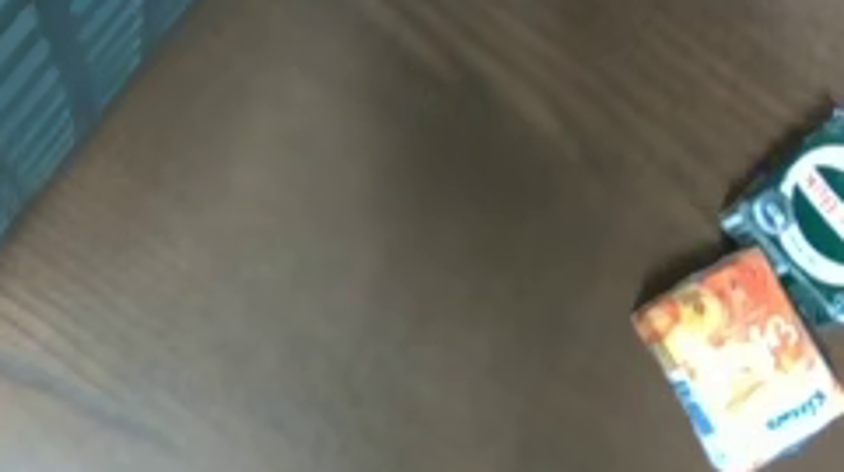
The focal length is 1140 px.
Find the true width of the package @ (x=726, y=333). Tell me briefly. 2.1 in or so.
